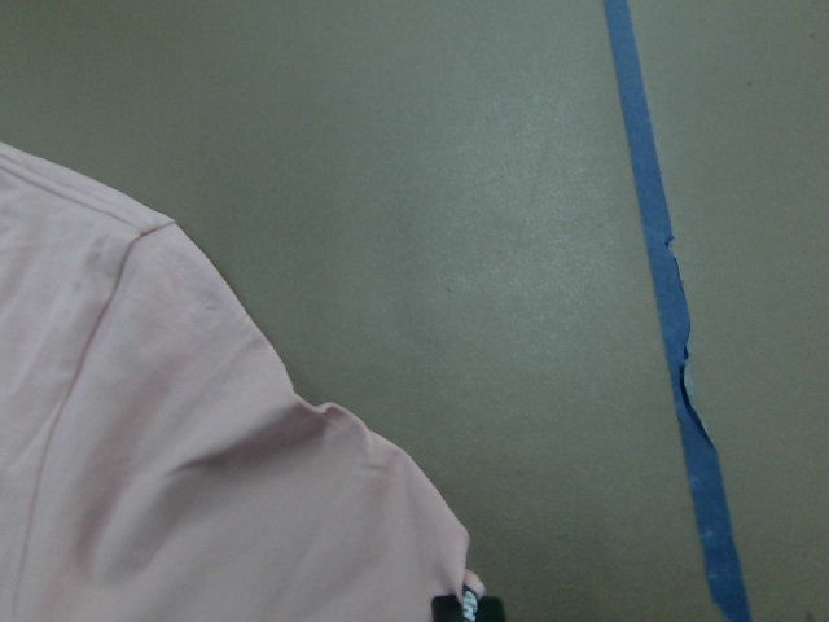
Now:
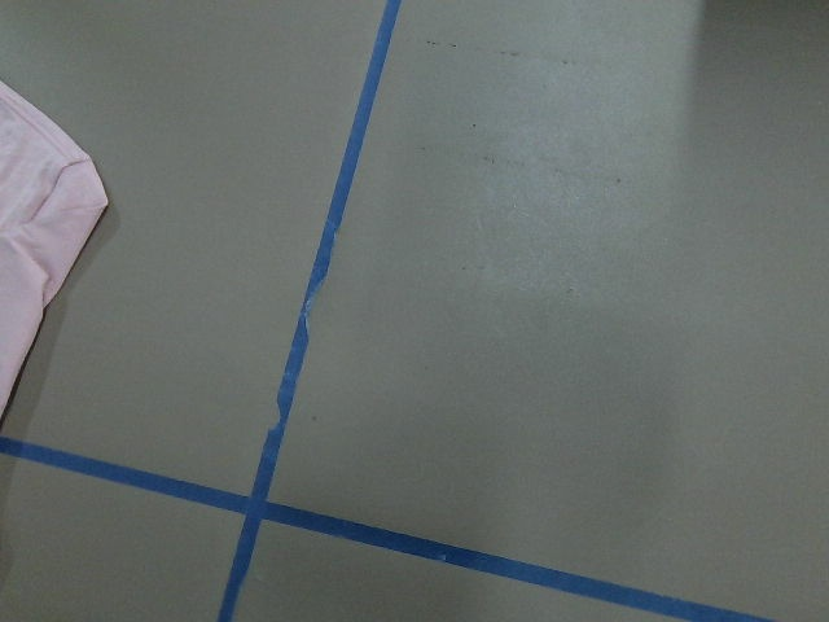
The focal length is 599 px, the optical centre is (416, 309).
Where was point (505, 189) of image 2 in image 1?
out of view
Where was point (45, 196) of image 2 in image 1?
[105, 302]
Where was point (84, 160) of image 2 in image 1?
[164, 224]
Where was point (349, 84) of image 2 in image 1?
[586, 14]
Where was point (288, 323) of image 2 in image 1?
[670, 424]
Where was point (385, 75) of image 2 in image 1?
out of view
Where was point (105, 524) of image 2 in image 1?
out of view
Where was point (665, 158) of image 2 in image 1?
out of view
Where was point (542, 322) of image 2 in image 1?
out of view
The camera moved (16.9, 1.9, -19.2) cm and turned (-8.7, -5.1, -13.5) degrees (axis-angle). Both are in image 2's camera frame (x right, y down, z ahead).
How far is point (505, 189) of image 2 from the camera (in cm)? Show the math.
Same point in image 1: out of view, so can't triangulate
Estimated depth ≈ 38.7 cm
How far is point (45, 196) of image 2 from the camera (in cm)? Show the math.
Same point in image 1: (105, 302)
Lens distortion: small
With the camera's turn undone = (105, 302) rotated by (8.7, 5.1, 13.5) degrees = (184, 148)
Disparity in x = 184 - 45 = 139 px
Pixels from centre = 184 - 416 = -232 px
Depth = (focal length * move right - pixels from centre * move ahead) / disparity = (599 * 16.9 - (-232) * (-19.2)) / 139 = (10123.1 - 4454.4) / 139 = 5668.7 / 139 = 40.8 cm
